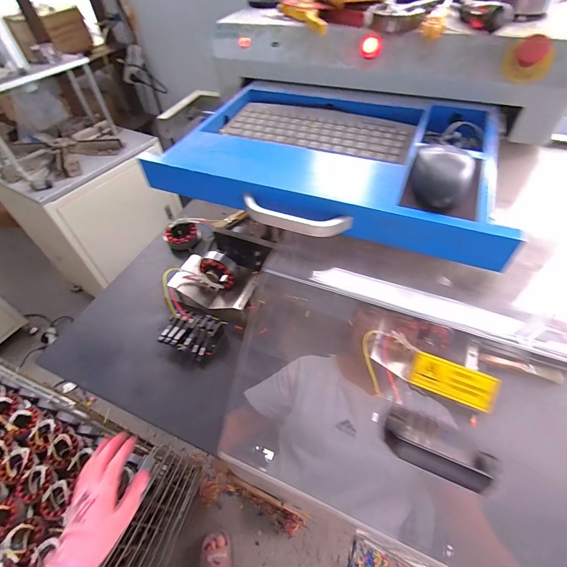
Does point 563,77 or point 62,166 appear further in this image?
point 62,166

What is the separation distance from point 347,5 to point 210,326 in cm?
61.1

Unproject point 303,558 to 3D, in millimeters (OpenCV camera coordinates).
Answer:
(66, 889, 1047)

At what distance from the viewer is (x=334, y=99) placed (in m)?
0.55

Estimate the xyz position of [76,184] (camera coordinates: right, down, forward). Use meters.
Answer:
(-0.771, -0.370, 1.207)

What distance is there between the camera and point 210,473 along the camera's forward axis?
119.8 cm

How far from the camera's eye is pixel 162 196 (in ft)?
5.14

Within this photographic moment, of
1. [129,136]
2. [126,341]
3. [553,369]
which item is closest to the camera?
[553,369]

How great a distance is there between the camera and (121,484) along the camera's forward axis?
0.46m

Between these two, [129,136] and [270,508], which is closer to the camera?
[270,508]

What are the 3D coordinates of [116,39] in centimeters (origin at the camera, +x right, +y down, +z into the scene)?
(-77.7, -113.5, 150.6)

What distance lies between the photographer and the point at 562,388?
22.35 inches

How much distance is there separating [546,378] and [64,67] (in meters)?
1.79

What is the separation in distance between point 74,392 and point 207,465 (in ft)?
2.32

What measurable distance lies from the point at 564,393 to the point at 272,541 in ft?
3.25

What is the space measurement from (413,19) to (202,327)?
25.05 inches

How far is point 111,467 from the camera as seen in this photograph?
455mm

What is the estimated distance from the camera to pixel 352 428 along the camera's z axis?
2.079ft

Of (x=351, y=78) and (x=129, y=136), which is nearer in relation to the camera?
(x=351, y=78)

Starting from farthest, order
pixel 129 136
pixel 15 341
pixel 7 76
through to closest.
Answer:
pixel 15 341, pixel 129 136, pixel 7 76

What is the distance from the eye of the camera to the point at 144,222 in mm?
1548

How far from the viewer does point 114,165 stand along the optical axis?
52.08 inches

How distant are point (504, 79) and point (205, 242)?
26.81 inches
